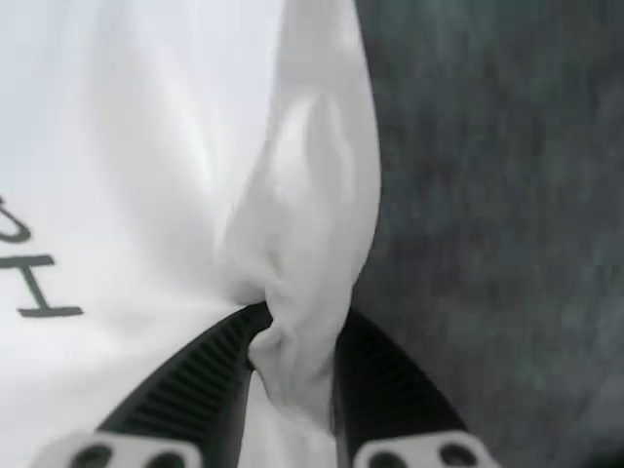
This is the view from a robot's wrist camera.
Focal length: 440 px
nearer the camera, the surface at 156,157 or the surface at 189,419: the surface at 189,419
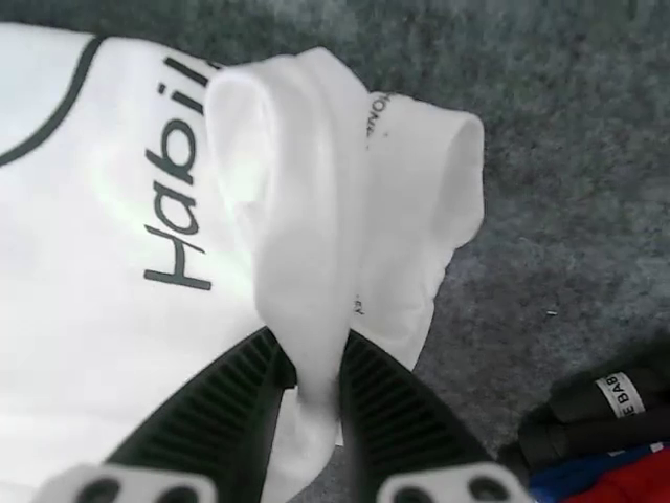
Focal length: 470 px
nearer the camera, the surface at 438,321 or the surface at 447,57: the surface at 447,57
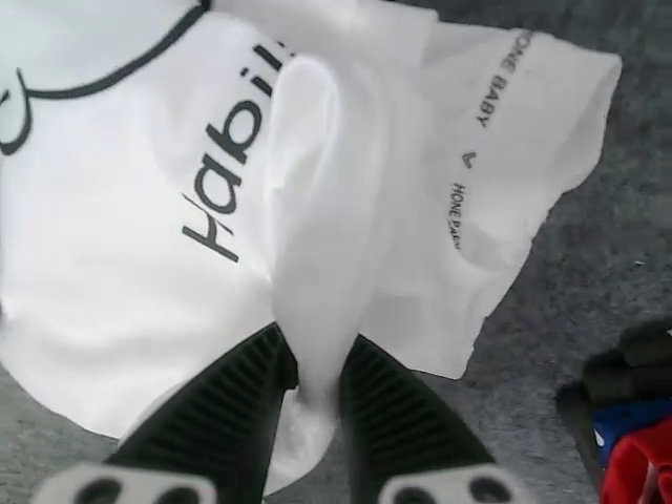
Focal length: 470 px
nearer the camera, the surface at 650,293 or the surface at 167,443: the surface at 167,443
